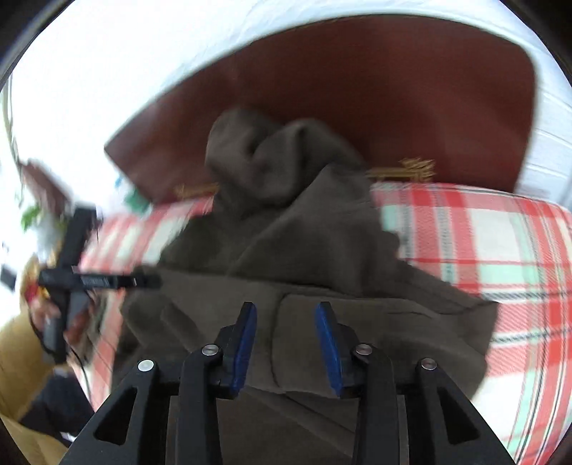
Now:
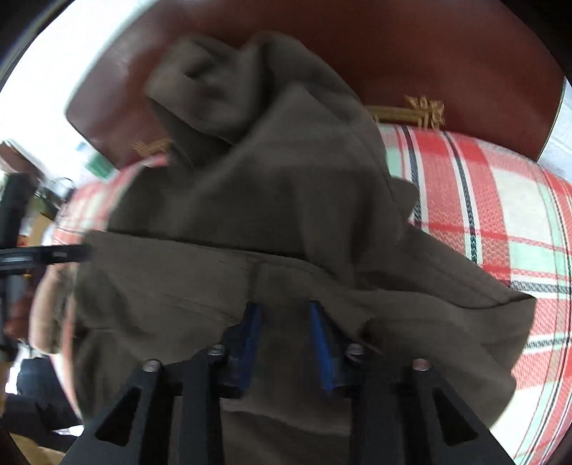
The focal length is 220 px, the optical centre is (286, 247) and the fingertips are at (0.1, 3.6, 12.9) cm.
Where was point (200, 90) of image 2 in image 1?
[256, 164]
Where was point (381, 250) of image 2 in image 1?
[381, 278]
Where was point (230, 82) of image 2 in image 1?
[278, 160]
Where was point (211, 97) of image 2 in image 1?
[263, 170]
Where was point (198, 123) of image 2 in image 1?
[254, 190]
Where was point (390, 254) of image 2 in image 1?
[386, 281]
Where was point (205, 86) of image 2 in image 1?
[258, 161]
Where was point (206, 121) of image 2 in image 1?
[261, 189]
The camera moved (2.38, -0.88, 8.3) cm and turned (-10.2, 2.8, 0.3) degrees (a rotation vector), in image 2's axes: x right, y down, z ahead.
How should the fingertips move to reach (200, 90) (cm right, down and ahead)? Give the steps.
Match in image 1: (256, 164)
Lens distortion: too large to triangulate
Estimated depth ≈ 11.8 cm
Right of the camera ≈ -6.1 cm
Down from the camera ≈ -11.2 cm
Offset = (right, down, depth) - fingertips = (-6.1, -11.2, 11.8) - (0.1, 3.6, 12.9) = (-6.2, -14.8, -1.1) cm
If I closed now, would that point be between the fingertips? no
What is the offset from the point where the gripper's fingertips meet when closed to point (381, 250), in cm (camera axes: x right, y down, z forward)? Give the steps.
Match in image 1: (381, 278)
Lens distortion: too large to triangulate
Estimated depth ≈ 13.2 cm
Right of the camera ≈ 6.1 cm
Down from the camera ≈ 0.2 cm
Offset = (right, down, depth) - fingertips = (6.1, 0.2, 13.2) - (0.1, 3.6, 12.9) = (6.0, -3.4, 0.3) cm
If I closed now, would that point be between the fingertips? no
